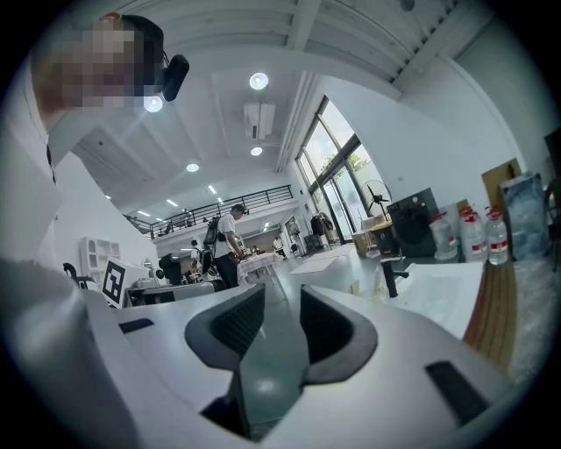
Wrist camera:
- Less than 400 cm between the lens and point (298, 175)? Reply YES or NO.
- NO.
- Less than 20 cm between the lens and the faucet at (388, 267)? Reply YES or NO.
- NO.
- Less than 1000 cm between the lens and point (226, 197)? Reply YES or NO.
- YES.
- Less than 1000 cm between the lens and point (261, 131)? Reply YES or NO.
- YES.
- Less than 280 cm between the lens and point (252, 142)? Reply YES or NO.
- NO.
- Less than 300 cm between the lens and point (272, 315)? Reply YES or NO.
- YES.
